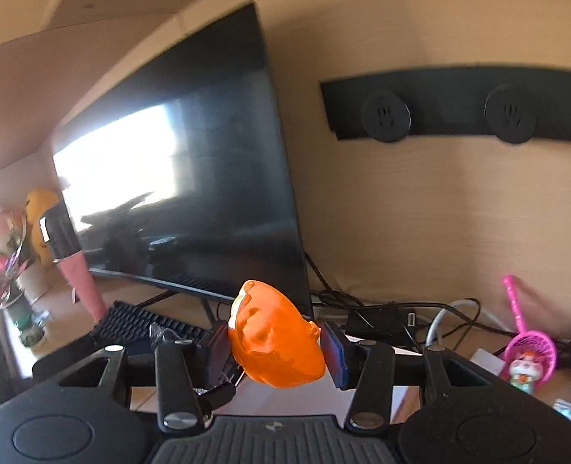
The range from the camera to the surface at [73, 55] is 43.5 cm.
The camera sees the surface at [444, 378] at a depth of 6.7 cm.
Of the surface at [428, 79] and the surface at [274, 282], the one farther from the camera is the surface at [274, 282].
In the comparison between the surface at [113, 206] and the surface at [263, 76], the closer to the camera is the surface at [263, 76].
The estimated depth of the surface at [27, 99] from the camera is 52.9 cm.
